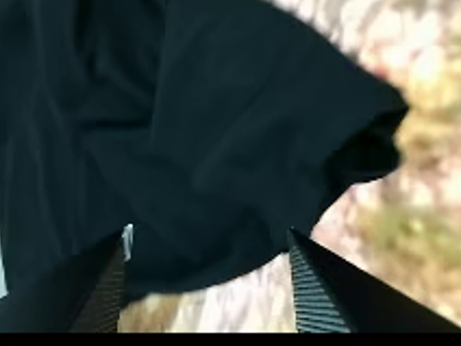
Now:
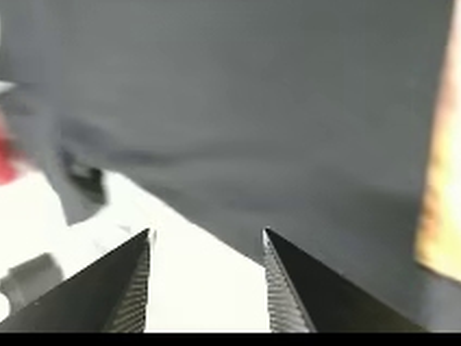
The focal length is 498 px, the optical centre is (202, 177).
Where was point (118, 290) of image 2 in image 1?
on the gripper
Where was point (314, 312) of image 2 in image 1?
on the gripper
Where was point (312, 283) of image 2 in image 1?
on the gripper
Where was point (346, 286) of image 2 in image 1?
on the gripper
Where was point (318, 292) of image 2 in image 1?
on the gripper
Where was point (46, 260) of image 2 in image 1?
out of view
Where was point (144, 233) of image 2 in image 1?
on the gripper
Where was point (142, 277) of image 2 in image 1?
on the gripper
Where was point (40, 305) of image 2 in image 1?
on the gripper
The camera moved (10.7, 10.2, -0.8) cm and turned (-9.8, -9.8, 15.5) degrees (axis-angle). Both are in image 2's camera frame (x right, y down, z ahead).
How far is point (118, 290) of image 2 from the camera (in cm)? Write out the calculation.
Same point in image 1: it moves with the camera, so can't triangulate
Estimated depth ≈ 14.9 cm
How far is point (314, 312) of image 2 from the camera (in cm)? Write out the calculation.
Same point in image 1: it moves with the camera, so can't triangulate
Estimated depth ≈ 13.3 cm
